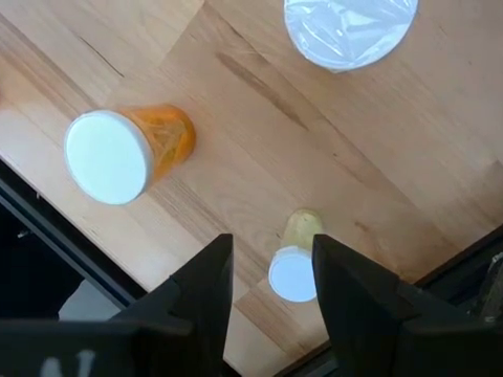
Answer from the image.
How far is the white cap at (x=107, y=148) in front of your fingers, counting only the gripper's forward direction? 2.0 inches.
Which way should I jog the tool to line it up with the white cap at (x=107, y=148), left or right? Left.
